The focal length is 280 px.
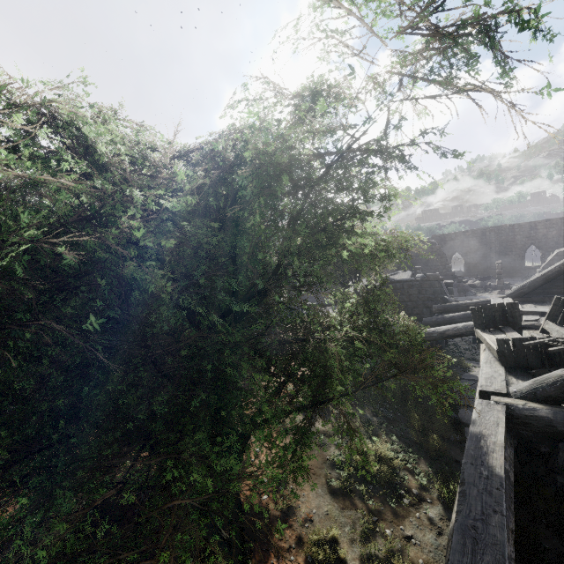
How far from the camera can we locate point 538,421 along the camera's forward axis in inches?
161

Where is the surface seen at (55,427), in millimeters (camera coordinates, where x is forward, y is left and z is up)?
(2773, 2223, -1434)

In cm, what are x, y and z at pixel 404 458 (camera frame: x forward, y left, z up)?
(723, -315, -453)

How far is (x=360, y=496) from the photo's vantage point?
6.25 meters

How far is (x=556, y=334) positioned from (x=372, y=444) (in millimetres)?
5190

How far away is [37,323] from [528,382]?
6.09 meters

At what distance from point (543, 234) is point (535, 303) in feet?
112

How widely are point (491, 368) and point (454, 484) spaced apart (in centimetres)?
286

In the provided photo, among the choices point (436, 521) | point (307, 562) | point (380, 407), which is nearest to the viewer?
point (307, 562)

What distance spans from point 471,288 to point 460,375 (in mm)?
24899

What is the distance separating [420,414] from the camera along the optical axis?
8.90 meters

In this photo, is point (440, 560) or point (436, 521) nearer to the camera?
point (440, 560)

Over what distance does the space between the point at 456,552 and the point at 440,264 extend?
36.2m

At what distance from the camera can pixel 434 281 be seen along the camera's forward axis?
54.9 ft

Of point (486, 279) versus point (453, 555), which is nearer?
point (453, 555)

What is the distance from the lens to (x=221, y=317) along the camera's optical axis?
140 inches

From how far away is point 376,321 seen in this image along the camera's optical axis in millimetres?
4324

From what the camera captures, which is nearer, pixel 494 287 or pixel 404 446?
pixel 404 446

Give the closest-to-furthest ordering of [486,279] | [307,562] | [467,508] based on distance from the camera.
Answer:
[467,508]
[307,562]
[486,279]

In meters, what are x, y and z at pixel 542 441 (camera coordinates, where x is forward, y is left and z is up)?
(7.57, -6.99, -4.27)

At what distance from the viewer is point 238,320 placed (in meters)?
3.95

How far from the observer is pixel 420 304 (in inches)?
684

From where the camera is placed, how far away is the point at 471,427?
394 cm
